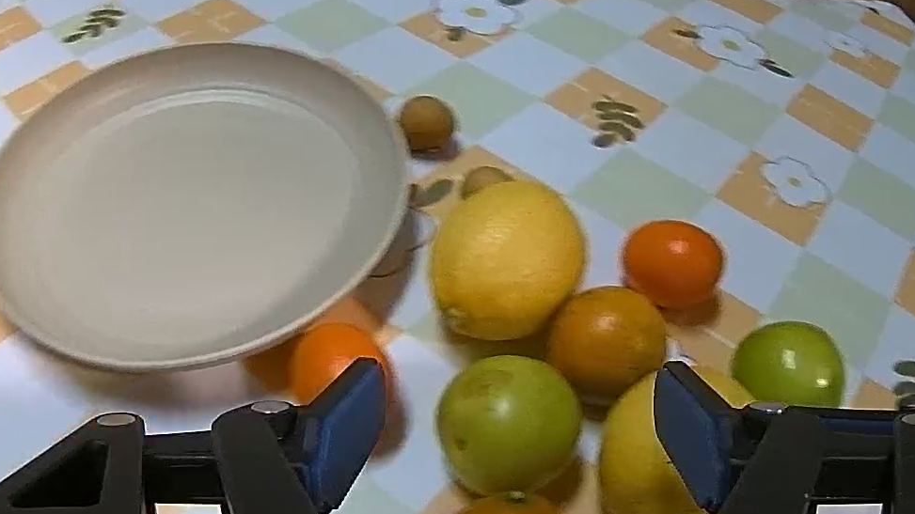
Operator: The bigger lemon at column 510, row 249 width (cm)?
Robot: ~5.9 cm
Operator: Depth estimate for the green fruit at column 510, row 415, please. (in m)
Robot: ~0.207 m
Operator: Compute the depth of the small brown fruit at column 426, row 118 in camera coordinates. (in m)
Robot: ~0.331 m
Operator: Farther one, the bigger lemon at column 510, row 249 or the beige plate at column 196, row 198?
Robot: the beige plate
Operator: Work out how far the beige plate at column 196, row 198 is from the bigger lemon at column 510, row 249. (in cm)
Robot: ~14.9 cm
